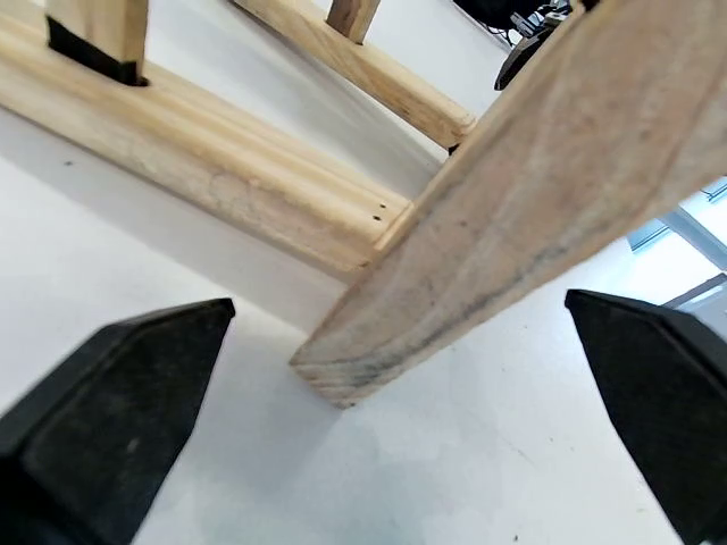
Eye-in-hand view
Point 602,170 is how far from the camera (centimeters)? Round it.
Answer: 7 centimeters.
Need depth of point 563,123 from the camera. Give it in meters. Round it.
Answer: 0.06 meters.
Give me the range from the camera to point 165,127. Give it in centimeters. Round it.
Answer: 10 centimeters.
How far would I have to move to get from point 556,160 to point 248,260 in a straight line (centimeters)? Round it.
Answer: 11 centimeters.
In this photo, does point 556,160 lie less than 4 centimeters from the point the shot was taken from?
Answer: No.
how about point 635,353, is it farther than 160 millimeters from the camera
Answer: No.
